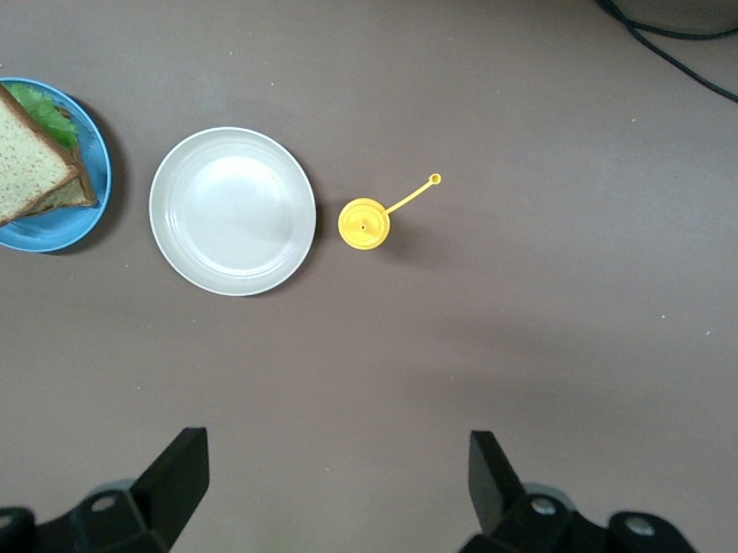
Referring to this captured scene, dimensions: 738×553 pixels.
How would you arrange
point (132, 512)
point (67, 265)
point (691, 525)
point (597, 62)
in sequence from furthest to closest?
1. point (691, 525)
2. point (67, 265)
3. point (597, 62)
4. point (132, 512)

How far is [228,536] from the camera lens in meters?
0.637

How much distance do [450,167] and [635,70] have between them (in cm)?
24.3

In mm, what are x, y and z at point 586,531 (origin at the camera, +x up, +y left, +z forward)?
(-58, -49, 102)

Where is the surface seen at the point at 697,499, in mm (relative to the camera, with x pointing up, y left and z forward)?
(-309, -455, 619)

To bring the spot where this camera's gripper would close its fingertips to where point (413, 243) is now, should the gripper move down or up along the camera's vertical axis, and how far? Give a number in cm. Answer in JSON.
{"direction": "up", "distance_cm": 10.3}

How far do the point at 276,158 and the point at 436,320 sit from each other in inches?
11.07

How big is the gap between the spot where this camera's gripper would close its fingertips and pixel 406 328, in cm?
41.7

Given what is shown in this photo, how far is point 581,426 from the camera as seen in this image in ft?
1.969

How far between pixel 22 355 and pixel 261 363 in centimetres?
32.0

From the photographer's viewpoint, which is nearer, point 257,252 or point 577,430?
point 257,252

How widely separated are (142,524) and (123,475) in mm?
635

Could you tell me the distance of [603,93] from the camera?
0.524 m

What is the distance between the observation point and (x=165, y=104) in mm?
531

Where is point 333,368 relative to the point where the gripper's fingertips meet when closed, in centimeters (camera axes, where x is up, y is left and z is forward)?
(-5.8, 3.9, 42.4)

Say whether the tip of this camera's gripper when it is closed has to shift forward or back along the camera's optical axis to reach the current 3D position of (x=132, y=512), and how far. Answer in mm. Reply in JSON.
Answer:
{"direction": "back", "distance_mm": 59}

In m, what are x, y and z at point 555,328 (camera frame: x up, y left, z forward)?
(-0.065, -0.237, 0.575)

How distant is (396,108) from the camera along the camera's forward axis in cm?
52.8

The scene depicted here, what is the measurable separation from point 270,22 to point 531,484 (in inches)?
26.52

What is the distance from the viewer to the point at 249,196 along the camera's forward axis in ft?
1.780

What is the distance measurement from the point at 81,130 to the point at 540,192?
56.0cm

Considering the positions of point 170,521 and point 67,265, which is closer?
point 170,521

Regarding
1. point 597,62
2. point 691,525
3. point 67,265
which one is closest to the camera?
point 597,62

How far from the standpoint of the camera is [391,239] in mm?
556

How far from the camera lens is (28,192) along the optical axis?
0.510 meters

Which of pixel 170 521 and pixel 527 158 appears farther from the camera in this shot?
pixel 527 158

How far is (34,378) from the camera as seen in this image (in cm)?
59.4
